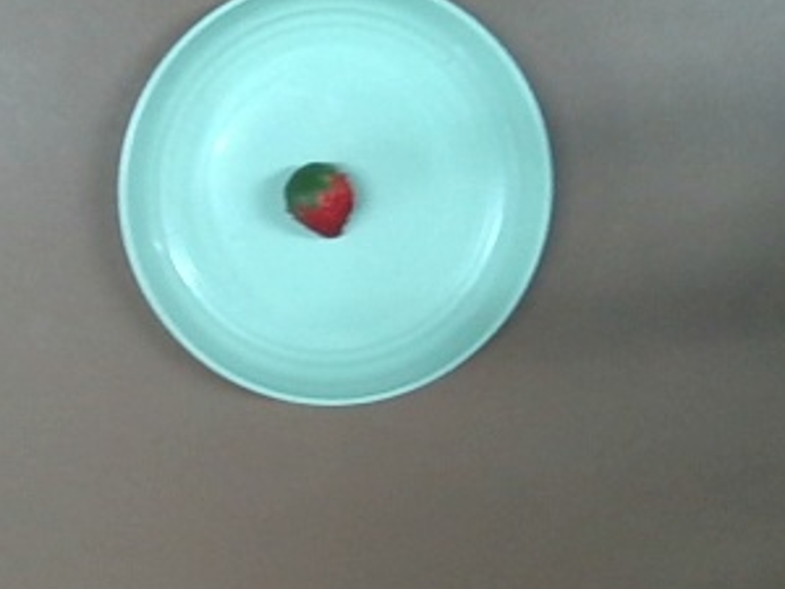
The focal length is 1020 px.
- If one were laid flat on top of the other, which could end up completely hidden from above, the mint-green plate near [354, 69] or the strawberry near [317, 192]?
Options: the mint-green plate | the strawberry
- the strawberry
- Would a photo of the mint-green plate near [354, 69] taken from the same distance as one of the strawberry near [317, 192] show it larger?
Options: no | yes
- yes
